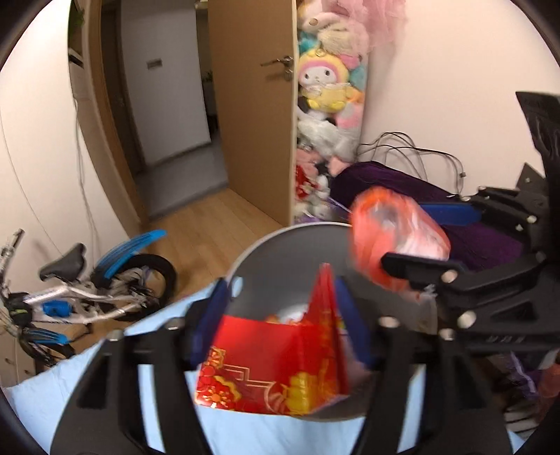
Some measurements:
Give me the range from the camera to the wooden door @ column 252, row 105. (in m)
1.047m
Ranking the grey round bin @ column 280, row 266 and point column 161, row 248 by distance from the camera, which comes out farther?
point column 161, row 248
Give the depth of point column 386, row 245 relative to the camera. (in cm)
13.1cm
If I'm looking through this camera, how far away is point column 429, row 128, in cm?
53.6cm
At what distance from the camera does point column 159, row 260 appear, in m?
0.816m
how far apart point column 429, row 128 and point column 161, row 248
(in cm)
159.6cm
